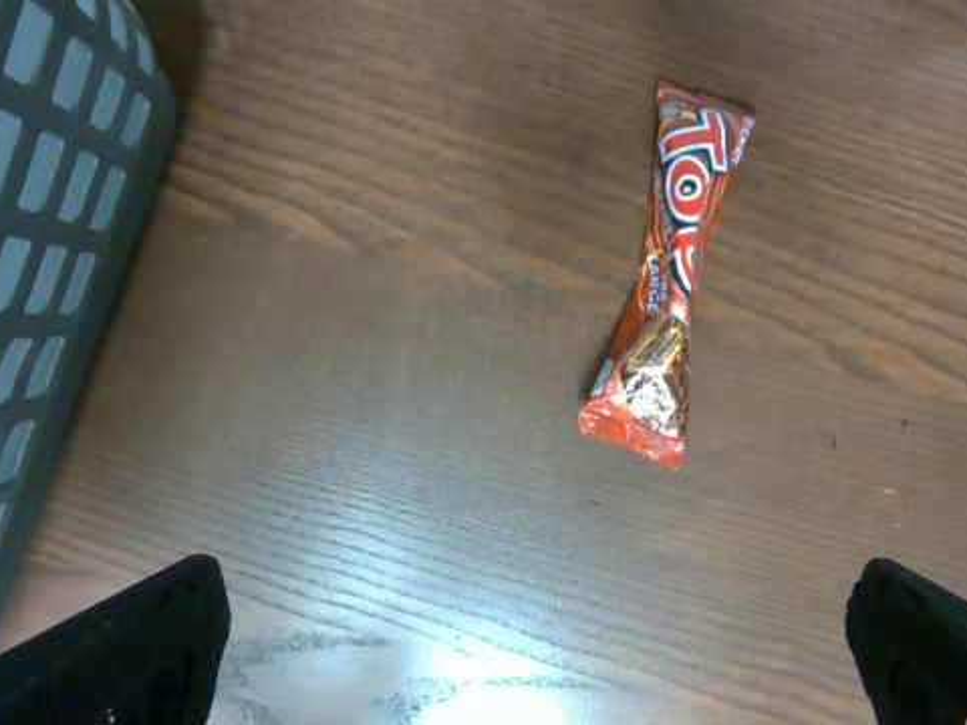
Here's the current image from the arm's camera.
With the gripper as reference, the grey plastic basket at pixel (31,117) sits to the left.
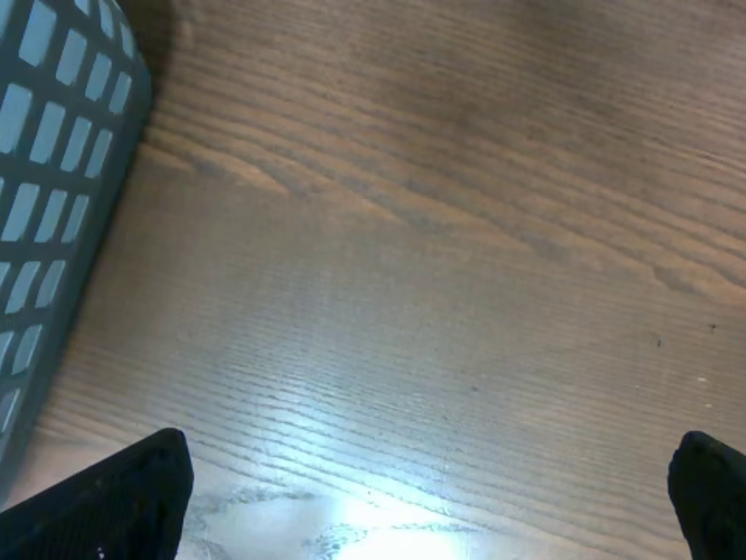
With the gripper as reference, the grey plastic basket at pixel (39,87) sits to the left.
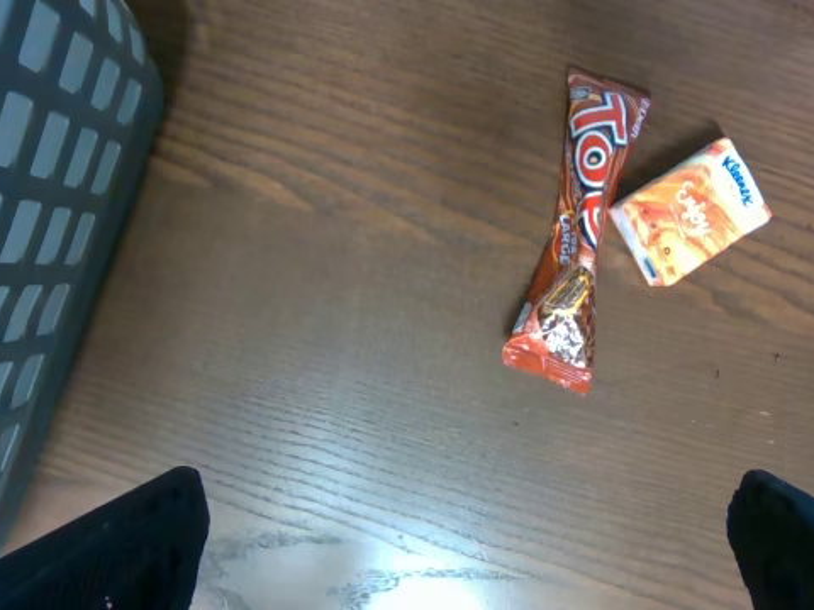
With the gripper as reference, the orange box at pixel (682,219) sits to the right.
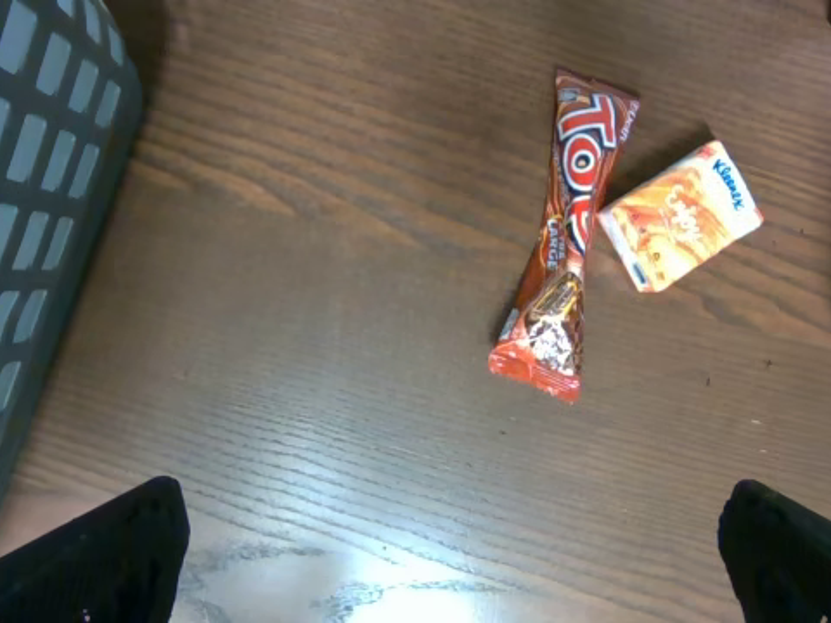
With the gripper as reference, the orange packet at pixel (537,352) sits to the right.
